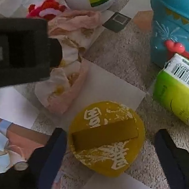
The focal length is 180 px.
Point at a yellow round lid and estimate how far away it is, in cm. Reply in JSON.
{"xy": [106, 138], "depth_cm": 11.3}
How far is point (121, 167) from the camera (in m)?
0.11
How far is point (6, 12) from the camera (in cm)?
20.7
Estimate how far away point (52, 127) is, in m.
0.14
